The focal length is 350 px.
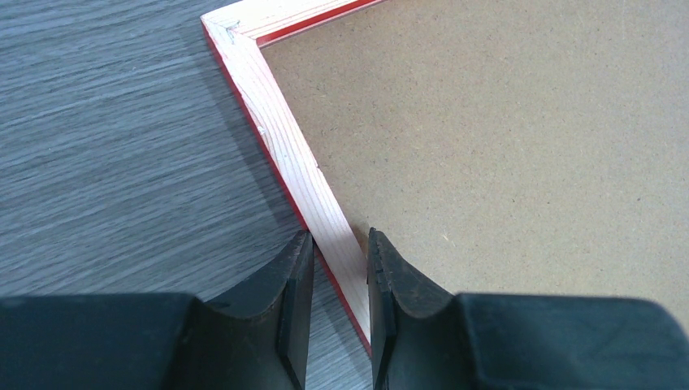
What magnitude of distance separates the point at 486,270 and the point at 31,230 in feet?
0.625

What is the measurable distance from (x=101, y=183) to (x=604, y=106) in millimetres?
250

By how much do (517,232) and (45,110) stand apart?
0.210 meters

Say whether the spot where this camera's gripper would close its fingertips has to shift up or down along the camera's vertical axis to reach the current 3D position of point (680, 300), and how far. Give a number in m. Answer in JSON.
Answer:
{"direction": "down", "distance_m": 0.041}

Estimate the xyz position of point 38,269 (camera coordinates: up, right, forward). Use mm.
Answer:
(-26, -113, 128)

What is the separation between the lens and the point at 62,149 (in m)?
0.131

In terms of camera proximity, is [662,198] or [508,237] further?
[662,198]

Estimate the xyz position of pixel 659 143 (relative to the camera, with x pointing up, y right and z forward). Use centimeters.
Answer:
(3.2, 18.4, 20.2)

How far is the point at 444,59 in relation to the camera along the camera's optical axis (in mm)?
170

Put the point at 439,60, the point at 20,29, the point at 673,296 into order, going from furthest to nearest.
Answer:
the point at 673,296 → the point at 439,60 → the point at 20,29

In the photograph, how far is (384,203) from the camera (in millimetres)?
159

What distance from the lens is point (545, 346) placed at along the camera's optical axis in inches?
1.22

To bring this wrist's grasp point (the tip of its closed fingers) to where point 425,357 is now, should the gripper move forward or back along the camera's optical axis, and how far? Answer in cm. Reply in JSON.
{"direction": "back", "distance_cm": 9.8}

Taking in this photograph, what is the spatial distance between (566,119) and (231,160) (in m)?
0.173

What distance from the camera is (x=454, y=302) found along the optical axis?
1.54 inches

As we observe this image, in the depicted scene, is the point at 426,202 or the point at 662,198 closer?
the point at 426,202

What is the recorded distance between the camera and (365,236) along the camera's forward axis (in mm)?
156

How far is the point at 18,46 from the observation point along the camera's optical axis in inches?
5.08

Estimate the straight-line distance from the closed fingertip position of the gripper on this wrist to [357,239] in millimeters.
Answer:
10

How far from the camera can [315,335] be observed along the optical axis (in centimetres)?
15.4

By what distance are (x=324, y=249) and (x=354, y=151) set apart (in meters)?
0.045

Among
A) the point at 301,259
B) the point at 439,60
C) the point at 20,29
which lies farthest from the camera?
the point at 439,60

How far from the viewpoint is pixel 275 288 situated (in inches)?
3.32

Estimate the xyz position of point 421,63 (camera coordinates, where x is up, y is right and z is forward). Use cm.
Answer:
(6.4, 3.7, 16.7)

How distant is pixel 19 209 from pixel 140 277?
4.9cm

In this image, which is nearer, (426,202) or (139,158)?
(139,158)

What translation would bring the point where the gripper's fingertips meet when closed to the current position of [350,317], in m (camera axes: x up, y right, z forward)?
(-0.035, 0.005, 0.004)
